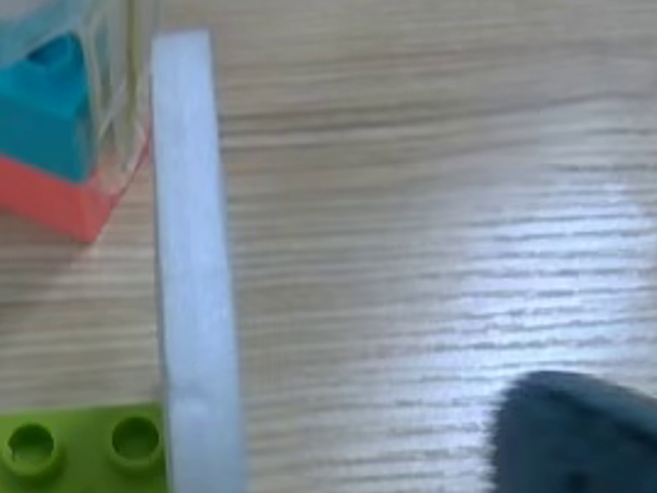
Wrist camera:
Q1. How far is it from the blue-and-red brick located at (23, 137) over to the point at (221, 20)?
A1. Around 75 mm.

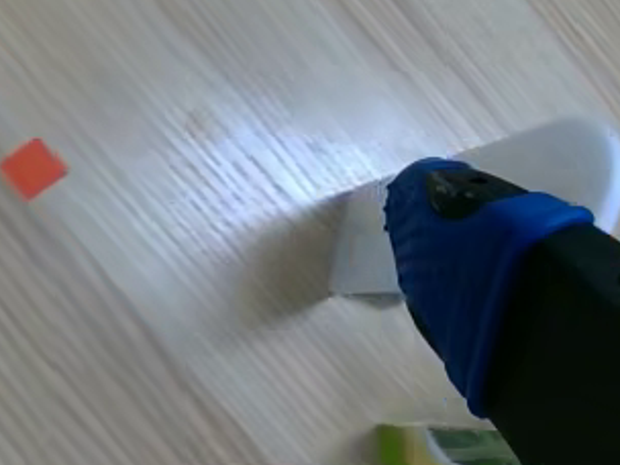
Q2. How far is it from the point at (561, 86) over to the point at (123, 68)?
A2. Around 224 mm.

